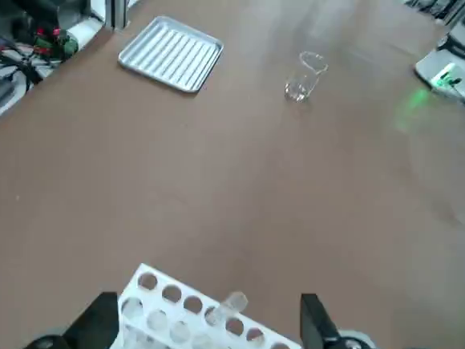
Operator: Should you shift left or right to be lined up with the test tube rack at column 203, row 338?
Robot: left
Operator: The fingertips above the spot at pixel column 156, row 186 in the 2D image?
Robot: no
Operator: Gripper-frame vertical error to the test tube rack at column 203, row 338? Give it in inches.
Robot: down by 5.3 in
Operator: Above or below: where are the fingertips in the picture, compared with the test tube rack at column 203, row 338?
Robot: above
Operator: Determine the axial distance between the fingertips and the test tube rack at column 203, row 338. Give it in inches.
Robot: 7.1 in
